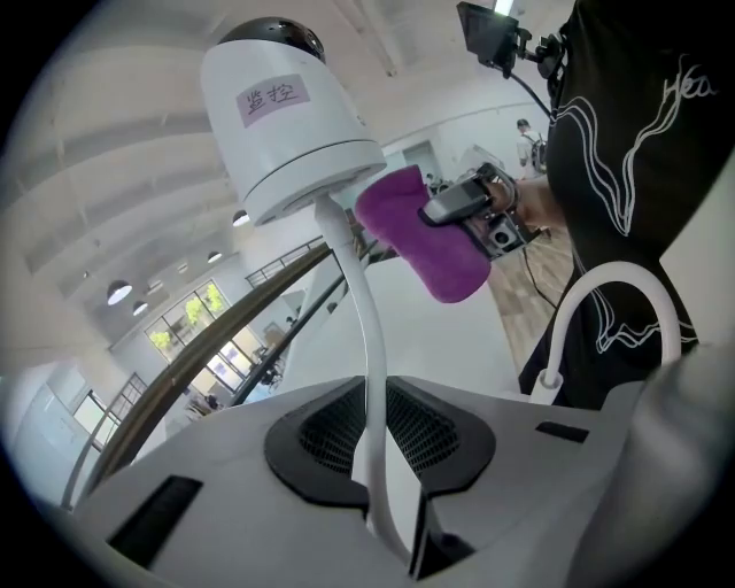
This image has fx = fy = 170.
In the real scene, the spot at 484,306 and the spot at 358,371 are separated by 40.1 centimeters, point to point.
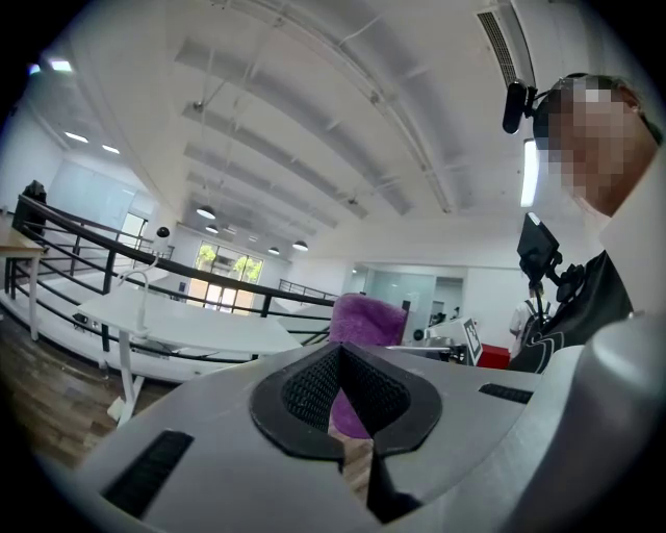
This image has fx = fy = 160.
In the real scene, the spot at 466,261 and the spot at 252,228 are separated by 834.8 centimeters, point to point.
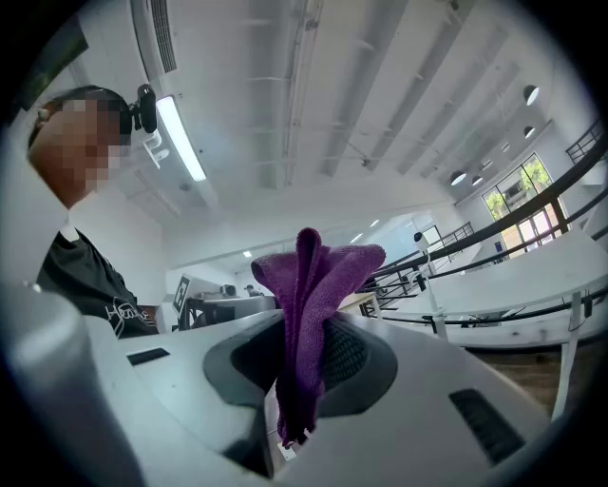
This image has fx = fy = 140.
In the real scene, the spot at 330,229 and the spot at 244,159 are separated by 242.8 centimeters, point to point.
